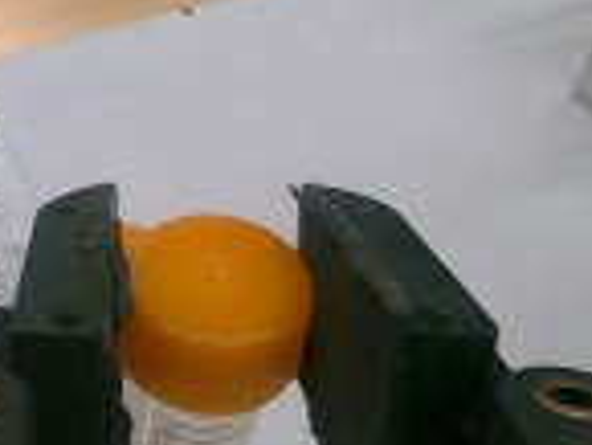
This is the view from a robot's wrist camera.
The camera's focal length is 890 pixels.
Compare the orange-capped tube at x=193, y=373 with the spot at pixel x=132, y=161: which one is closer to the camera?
Pretty sure it's the orange-capped tube at x=193, y=373.
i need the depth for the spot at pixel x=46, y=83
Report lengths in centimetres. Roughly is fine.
Roughly 35 cm.
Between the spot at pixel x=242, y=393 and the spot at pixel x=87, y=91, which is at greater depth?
Looks like the spot at pixel x=87, y=91.
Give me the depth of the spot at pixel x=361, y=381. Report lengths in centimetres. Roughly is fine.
9 cm or so.
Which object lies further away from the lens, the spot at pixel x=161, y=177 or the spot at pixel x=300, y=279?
It's the spot at pixel x=161, y=177.
